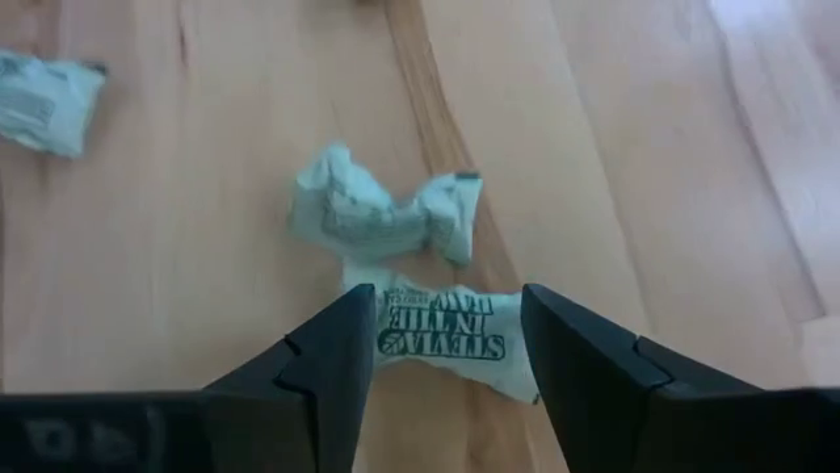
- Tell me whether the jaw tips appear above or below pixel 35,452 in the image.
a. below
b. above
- b.
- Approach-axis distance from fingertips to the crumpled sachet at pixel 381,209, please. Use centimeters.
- 1.2 centimeters
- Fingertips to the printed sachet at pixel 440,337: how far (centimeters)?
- 0.9 centimeters
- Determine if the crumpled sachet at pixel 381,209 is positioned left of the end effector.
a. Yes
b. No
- a.
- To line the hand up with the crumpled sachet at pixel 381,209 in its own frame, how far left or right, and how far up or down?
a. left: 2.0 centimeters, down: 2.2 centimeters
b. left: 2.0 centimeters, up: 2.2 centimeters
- b.
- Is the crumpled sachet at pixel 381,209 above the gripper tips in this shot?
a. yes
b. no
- a.
